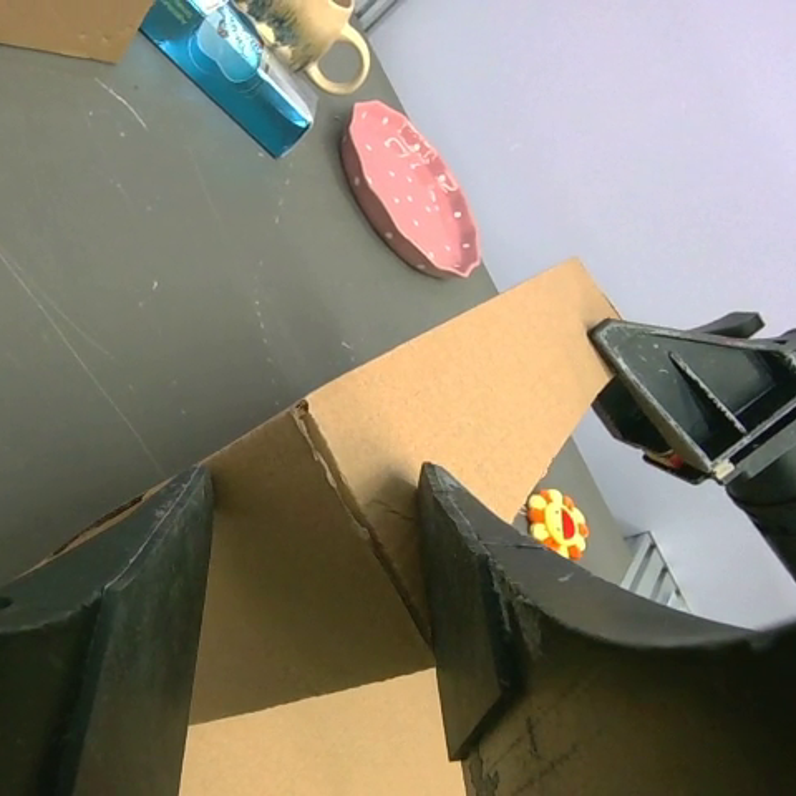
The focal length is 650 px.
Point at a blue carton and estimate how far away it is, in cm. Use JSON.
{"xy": [204, 33], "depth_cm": 45.5}
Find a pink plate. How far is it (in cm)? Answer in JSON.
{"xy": [410, 198], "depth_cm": 64.1}
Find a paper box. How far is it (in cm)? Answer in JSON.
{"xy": [87, 29], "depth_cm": 37.9}
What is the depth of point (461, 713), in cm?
9.6
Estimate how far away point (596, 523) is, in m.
0.67
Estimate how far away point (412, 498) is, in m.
0.14
